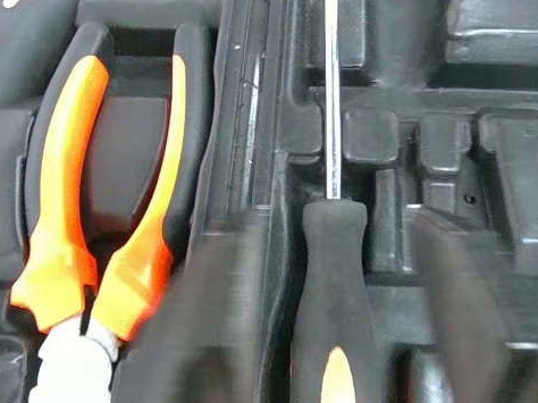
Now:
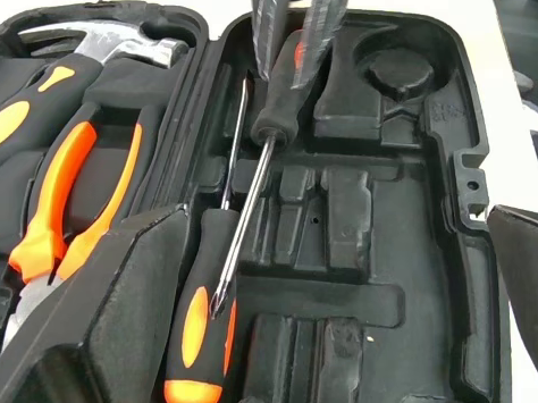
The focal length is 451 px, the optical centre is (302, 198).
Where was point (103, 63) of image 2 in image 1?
out of view
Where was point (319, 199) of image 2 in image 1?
[472, 164]
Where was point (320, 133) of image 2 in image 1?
[457, 58]
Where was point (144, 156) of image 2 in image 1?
[196, 108]
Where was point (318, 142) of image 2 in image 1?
[447, 71]
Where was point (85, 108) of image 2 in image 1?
[85, 32]
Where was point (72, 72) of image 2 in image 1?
out of view
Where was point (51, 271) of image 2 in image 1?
[83, 313]
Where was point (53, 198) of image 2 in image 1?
[63, 187]
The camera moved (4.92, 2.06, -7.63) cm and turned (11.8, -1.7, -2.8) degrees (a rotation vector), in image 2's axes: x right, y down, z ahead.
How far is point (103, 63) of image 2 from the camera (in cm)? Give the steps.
Same point in image 1: out of view, so can't triangulate
Depth ~ 26.2 cm
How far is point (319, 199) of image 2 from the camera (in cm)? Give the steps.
Same point in image 1: (472, 164)
Lens distortion: small
Without the rotation = (472, 164) rotated by (-11.8, 1.7, 2.8) degrees = (488, 266)
Disparity in x = 488 - 319 = 169 px
Pixels from centre = 488 - 302 = 186 px
Depth = (focal length * move right - pixels from centre * move ahead) / disparity = (451 * 4.92 - 186 * (-7.63)) / 169 = (2218.92 - (-1419.18)) / 169 = 3638.1 / 169 = 21.5 cm
